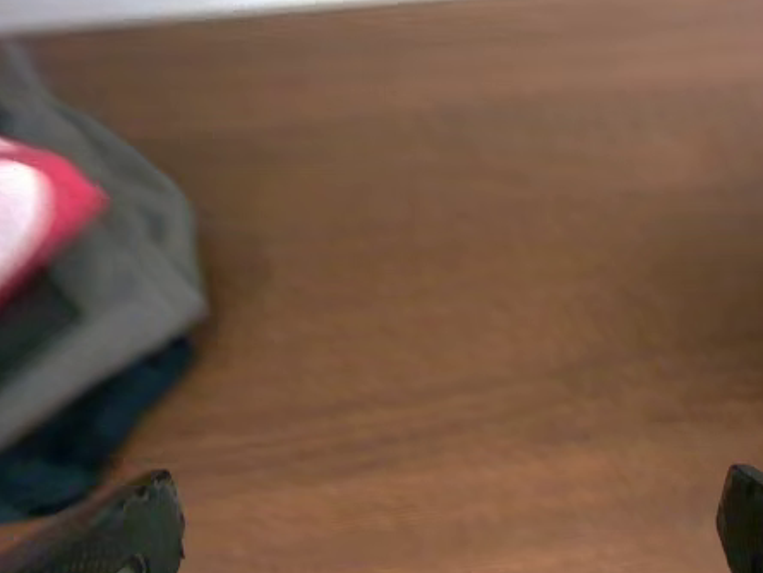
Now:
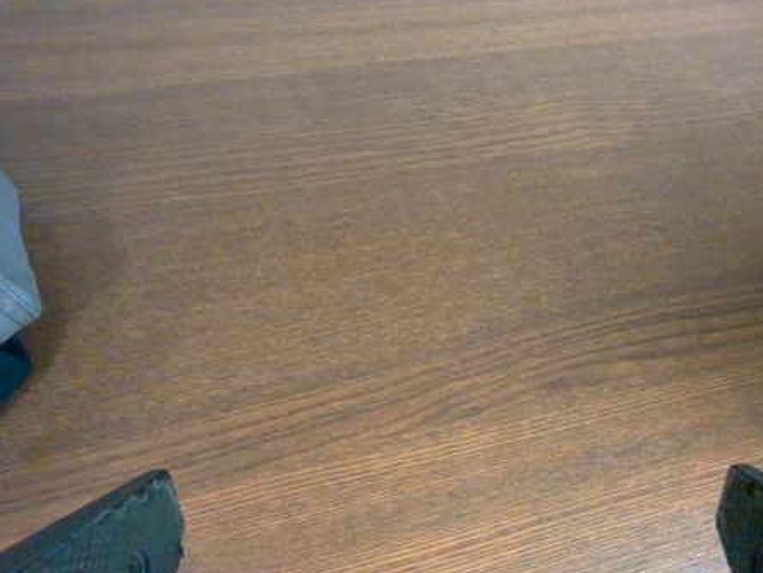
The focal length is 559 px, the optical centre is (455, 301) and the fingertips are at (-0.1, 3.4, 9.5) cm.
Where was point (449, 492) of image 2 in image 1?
[552, 510]
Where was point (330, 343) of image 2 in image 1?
[440, 359]
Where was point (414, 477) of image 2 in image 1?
[518, 492]
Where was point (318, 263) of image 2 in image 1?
[436, 283]
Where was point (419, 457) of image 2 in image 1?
[525, 473]
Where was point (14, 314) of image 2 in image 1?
[186, 313]
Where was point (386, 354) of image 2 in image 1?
[491, 372]
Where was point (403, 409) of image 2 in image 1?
[512, 426]
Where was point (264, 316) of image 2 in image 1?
[386, 329]
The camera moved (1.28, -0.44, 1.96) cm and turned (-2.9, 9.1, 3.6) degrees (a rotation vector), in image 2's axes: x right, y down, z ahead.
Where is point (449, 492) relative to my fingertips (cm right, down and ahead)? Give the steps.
Same point in image 1: (552, 510)
Lens distortion: small
Corrected for the turn = (552, 510) rotated by (2.9, -9.1, -3.6) degrees = (473, 472)
Shift in x = 473 − 449 = 24 px
Pixels from centre = 473 − 455 = 18 px
Depth = (focal length × move right − pixels from centre × move ahead) / shift = (559 × 1.28 − 18 × 1.96) / 24 = (715.52 − 35.28) / 24 = 680.24 / 24 = 28.3 cm
Right of the camera = (x − centre x) × depth / focal length = (449 − 455) × 28.3 / 559 = -0.3 cm
Down from the camera = (y − centre y) × depth / focal length = (492 − 301) × 28.3 / 559 = 9.7 cm
From the fingertips = (right, down, depth) − fingertips = (-0.3, 9.7, 28.3) − (-0.1, 3.4, 9.5) = (-0.2, 6.3, 18.8) cm
Is that point where the fingertips would close? no
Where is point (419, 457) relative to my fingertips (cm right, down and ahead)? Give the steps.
Same point in image 1: (525, 473)
Lens distortion: small
Corrected for the turn = (525, 473) rotated by (2.9, -9.1, -3.6) degrees = (445, 439)
Shift in x = 445 − 419 = 26 px
Pixels from centre = 445 − 455 = -10 px
Depth = (focal length × move right − pixels from centre × move ahead) / shift = (559 × 1.28 − (-10) × 1.96) / 26 = (715.52 − (-19.6)) / 26 = 735.12 / 26 = 28.3 cm
Right of the camera = (x − centre x) × depth / focal length = (419 − 455) × 28.3 / 559 = -1.8 cm
Down from the camera = (y − centre y) × depth / focal length = (457 − 301) × 28.3 / 559 = 7.9 cm
From the fingertips = (right, down, depth) − fingertips = (-1.8, 7.9, 28.3) − (-0.1, 3.4, 9.5) = (-1.7, 4.5, 18.8) cm
Is that point where the fingertips would close? no
